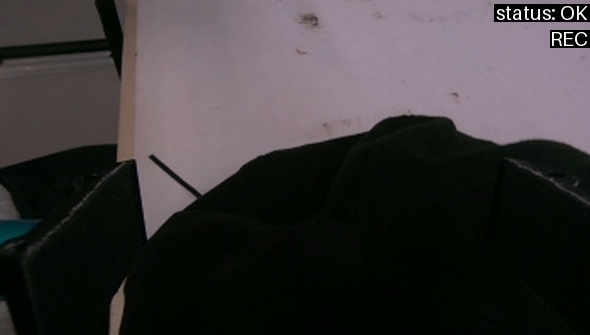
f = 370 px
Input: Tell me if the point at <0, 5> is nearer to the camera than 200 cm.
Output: Yes
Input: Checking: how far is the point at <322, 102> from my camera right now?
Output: 29.2 cm
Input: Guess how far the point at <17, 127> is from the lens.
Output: 107.3 cm
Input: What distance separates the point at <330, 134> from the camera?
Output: 27.0 cm
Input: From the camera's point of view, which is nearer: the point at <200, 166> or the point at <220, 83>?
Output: The point at <200, 166>
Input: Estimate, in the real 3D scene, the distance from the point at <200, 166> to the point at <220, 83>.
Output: 8.6 cm
